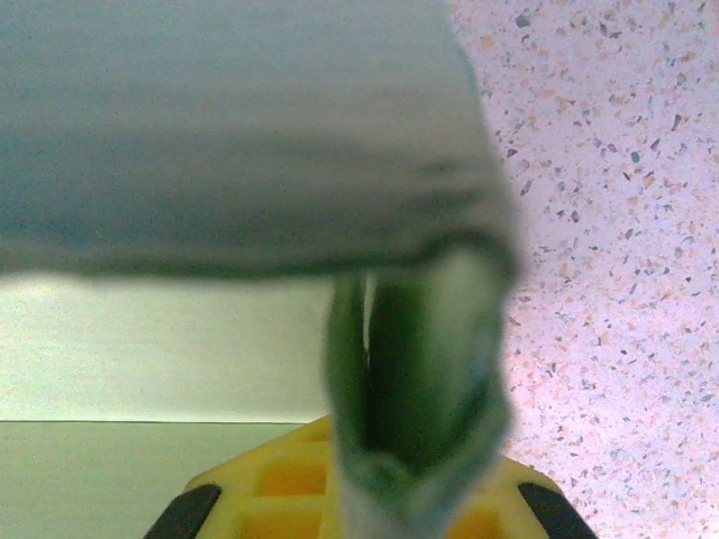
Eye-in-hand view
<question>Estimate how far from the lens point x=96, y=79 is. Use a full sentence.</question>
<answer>Looking through the camera, point x=96, y=79 is about 101 millimetres away.</answer>
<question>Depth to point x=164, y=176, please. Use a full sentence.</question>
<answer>Seen from the camera, point x=164, y=176 lies at a depth of 107 millimetres.</answer>
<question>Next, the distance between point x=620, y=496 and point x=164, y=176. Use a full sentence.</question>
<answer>The vector from point x=620, y=496 to point x=164, y=176 has a length of 176 millimetres.</answer>
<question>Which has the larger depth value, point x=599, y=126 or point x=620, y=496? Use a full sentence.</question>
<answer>Between point x=599, y=126 and point x=620, y=496, the one lying at greater depth is point x=620, y=496.</answer>
